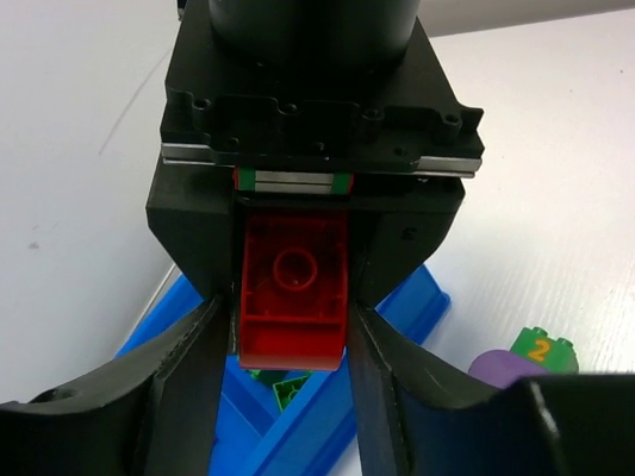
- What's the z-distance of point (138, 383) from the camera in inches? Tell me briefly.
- It's about 3.1 inches away.
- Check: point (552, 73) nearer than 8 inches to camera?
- Nope
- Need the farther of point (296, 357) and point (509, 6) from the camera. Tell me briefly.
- That's point (509, 6).
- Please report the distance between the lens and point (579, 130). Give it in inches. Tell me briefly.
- 15.7 inches from the camera.
